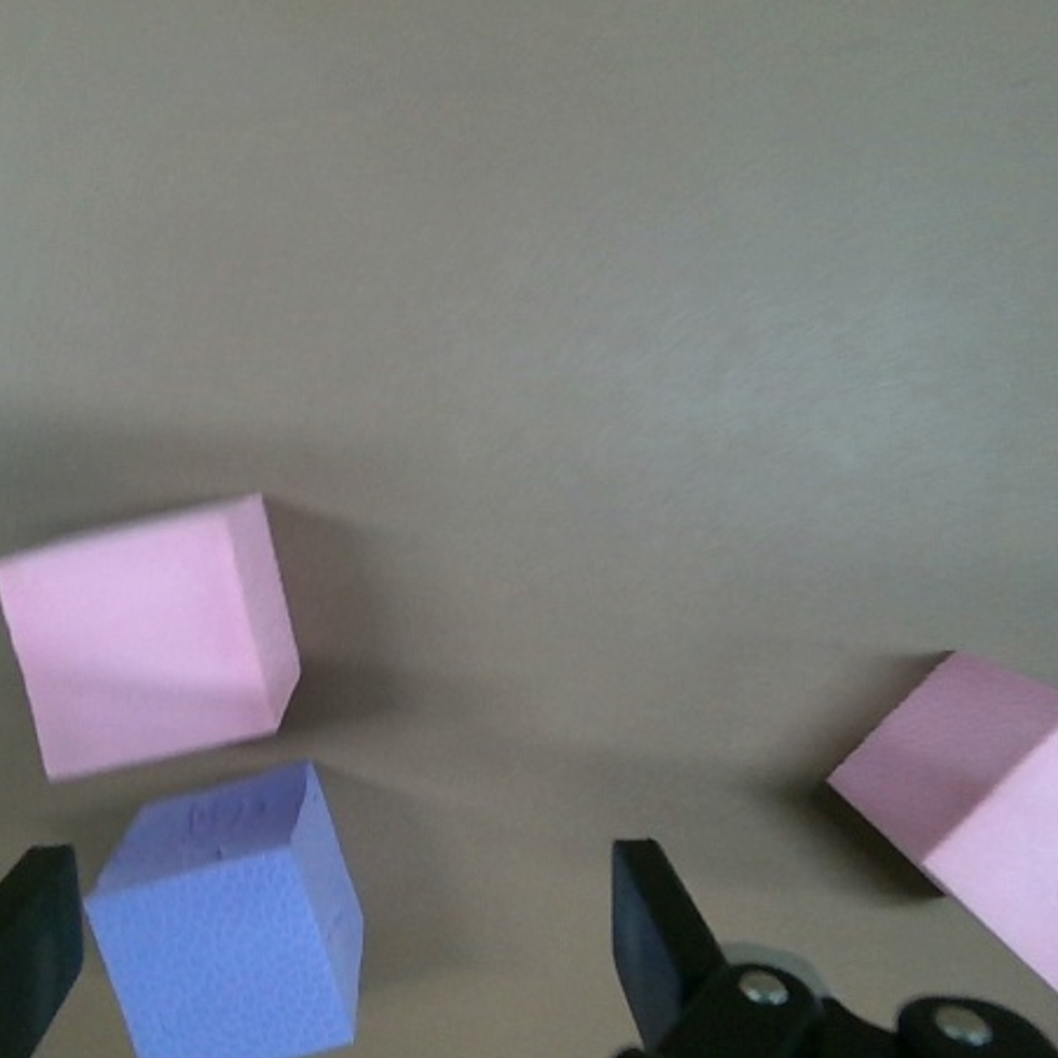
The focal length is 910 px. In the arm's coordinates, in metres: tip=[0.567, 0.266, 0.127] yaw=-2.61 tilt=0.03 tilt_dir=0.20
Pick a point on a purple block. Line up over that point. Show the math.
Purple block: at (228, 935)
Spot straight below the gripper: (384, 668)
Error right in the image ≈ -0.040 m
Error up in the image ≈ -0.056 m
Image right, in the arm's axes = (cos(yaw), sin(yaw)) = (cos(-2.61), sin(-2.61)) = (-0.862, -0.507)
Image up, in the arm's axes = (-sin(yaw), cos(yaw)) = (0.507, -0.862)
Move = error right × image right + error up × image up = -0.040 × (-0.862, -0.507) + (-0.056) × (0.507, -0.862) = (0.006, 0.069) m
Target = tip + move = (0.567, 0.266) + (0.006, 0.069) = (0.573, 0.335) m
Distance to move = √(0.006² + 0.069²) = 0.069 m
Lined up before the move (within 0.02 m)? 0.069 ≥ 0.02, so no
